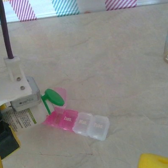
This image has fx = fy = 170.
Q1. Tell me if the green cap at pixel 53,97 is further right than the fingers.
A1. No.

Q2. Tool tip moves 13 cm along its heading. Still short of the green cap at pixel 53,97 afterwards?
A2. Yes.

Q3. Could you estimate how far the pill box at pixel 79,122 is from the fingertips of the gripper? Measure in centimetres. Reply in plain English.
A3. It measures 20.5 cm.

